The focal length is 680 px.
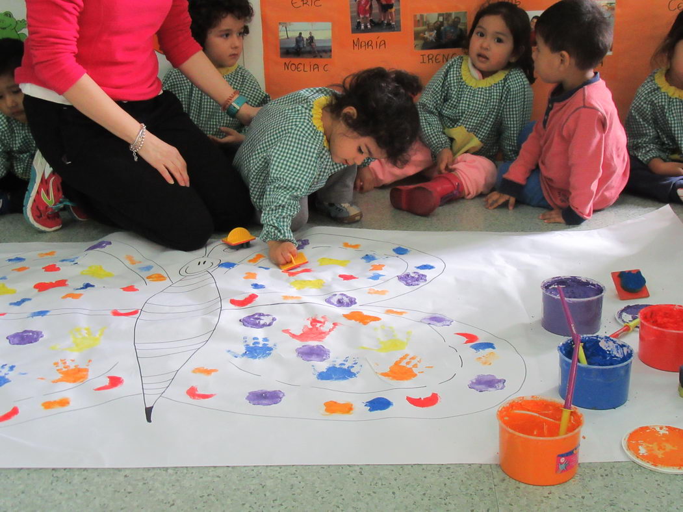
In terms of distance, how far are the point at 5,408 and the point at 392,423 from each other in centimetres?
54

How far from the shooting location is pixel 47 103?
1.50m

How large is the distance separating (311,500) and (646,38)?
1859 millimetres

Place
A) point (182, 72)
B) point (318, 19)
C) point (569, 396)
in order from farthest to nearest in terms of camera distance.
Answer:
point (318, 19), point (182, 72), point (569, 396)

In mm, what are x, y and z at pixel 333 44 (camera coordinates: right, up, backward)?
(-27, 668, -2145)

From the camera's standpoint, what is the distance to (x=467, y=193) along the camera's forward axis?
1.88 metres

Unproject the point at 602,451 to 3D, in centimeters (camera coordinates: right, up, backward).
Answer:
(31, -24, -82)

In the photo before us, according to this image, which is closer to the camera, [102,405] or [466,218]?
[102,405]

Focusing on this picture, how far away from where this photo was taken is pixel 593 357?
93 cm

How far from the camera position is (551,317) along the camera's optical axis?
1.09m

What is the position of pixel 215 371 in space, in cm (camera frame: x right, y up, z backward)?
(-19, -17, -102)

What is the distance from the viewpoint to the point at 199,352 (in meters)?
1.08

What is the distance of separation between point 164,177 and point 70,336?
0.49m

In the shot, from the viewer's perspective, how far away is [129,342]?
1.12 m

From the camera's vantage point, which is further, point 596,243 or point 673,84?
point 673,84

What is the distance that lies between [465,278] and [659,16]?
49.7 inches

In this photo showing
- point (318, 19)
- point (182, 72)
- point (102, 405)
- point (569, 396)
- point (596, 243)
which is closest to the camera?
point (569, 396)

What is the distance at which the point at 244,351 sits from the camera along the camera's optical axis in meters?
1.08

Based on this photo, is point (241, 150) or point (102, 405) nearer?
point (102, 405)

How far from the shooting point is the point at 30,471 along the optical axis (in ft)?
2.73

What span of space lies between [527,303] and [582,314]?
0.45 ft

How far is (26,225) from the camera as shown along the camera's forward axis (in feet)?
5.87

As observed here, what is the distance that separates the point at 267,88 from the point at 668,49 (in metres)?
1.19
